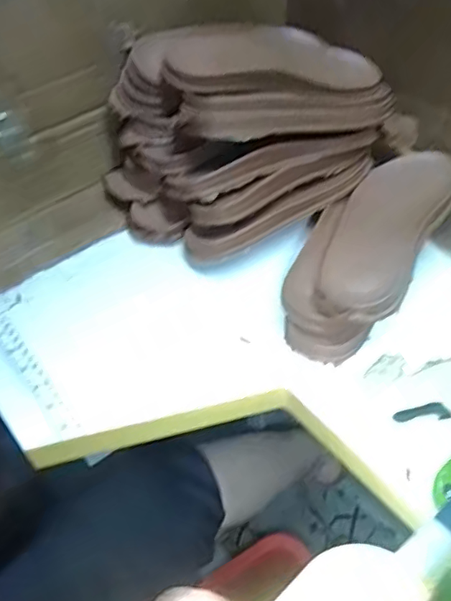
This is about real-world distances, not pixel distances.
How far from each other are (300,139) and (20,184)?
1.087 ft

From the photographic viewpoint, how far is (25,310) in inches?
22.49

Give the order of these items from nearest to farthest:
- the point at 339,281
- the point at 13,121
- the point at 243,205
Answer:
the point at 339,281 < the point at 243,205 < the point at 13,121

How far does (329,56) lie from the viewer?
0.64 meters

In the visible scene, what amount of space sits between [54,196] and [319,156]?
1.055ft

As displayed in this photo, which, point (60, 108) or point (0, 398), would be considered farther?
point (60, 108)

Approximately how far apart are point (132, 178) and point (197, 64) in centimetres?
14.5

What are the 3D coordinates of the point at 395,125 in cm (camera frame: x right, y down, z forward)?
(18.9, -19.5, 61.1)

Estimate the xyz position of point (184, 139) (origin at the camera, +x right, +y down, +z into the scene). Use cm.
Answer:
(-4.4, -17.4, 59.5)

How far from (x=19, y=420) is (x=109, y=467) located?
23.32 inches

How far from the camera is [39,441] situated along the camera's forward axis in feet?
1.53

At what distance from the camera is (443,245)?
629 mm

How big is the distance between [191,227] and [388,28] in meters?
0.35

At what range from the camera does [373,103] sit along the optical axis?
61.3 centimetres

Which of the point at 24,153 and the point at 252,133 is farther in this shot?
the point at 24,153

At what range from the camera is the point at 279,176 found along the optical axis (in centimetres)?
57.7

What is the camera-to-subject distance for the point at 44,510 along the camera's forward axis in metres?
1.03

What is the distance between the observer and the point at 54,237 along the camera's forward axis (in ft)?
2.06

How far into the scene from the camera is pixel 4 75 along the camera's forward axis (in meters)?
0.58

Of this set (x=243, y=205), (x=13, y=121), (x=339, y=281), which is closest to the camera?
(x=339, y=281)

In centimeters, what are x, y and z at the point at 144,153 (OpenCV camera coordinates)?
(-9.1, -16.5, 61.9)

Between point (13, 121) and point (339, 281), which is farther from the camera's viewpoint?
point (13, 121)

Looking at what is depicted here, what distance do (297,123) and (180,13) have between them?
0.724 feet
